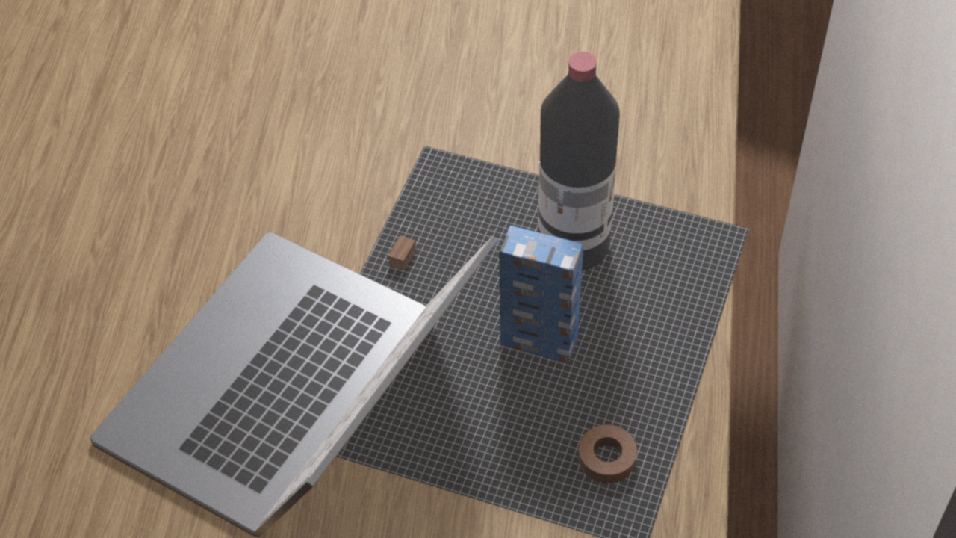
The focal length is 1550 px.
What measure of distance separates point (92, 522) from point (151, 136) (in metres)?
0.564

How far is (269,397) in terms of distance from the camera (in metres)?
1.756

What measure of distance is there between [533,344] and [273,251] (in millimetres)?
346

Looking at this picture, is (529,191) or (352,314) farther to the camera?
(529,191)

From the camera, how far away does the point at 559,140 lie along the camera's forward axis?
1699mm

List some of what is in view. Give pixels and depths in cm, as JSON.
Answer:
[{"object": "bottle", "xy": [579, 160], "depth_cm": 171.4}]

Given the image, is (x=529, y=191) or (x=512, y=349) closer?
(x=512, y=349)

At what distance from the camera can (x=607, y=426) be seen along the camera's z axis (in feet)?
5.634

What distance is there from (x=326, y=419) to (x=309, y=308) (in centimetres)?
15.7

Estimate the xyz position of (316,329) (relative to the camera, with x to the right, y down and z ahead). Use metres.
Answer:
(-0.189, 0.071, 1.812)

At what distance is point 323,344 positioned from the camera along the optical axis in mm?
1799

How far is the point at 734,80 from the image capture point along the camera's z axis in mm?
2064

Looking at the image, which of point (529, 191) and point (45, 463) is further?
point (529, 191)

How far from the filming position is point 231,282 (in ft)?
6.095

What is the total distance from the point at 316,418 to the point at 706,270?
1.655ft

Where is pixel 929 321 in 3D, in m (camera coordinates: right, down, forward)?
(0.436, 0.051, 1.498)

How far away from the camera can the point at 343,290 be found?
1.848 metres

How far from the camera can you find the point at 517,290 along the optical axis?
171.2 centimetres
